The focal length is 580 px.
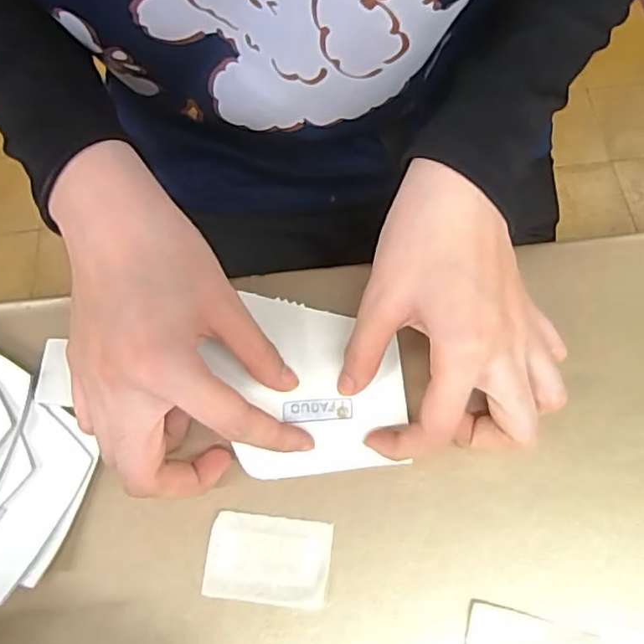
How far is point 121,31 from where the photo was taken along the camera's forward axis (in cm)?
29.7

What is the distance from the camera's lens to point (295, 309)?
0.309 meters

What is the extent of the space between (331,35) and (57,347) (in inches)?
8.14

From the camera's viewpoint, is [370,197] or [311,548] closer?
[311,548]

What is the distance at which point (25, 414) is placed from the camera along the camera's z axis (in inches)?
11.68

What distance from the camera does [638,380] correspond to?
0.910 ft

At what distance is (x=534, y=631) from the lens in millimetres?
238

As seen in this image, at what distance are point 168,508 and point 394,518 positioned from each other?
0.106 meters

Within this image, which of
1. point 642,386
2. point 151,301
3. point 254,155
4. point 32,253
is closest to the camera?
point 151,301

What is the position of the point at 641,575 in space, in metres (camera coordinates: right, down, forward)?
(0.140, 0.111, 0.242)

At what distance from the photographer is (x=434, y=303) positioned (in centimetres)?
24.2

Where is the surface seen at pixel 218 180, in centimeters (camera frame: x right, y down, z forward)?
(-6.6, -9.3, 39.1)

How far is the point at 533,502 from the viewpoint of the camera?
26.0cm

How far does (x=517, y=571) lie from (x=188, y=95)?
0.299 m

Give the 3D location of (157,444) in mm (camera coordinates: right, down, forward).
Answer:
(-69, 52, 254)

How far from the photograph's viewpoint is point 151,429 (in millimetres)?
253

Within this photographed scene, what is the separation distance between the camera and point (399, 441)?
259 mm

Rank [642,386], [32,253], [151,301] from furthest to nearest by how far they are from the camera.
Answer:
1. [32,253]
2. [642,386]
3. [151,301]

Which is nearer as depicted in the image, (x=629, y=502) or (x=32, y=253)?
(x=629, y=502)

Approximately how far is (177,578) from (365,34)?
25.5 centimetres

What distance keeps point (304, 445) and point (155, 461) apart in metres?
0.066

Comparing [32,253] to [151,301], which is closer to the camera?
[151,301]

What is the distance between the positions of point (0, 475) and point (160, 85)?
0.219 m
